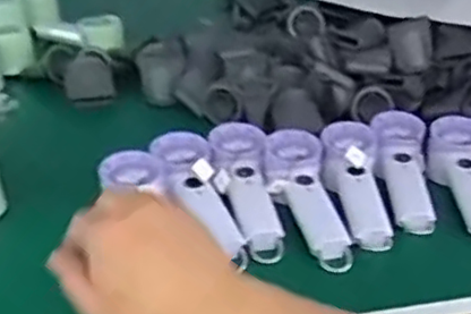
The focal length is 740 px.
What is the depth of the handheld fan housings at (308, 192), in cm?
78.4
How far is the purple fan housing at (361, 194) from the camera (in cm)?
80.8
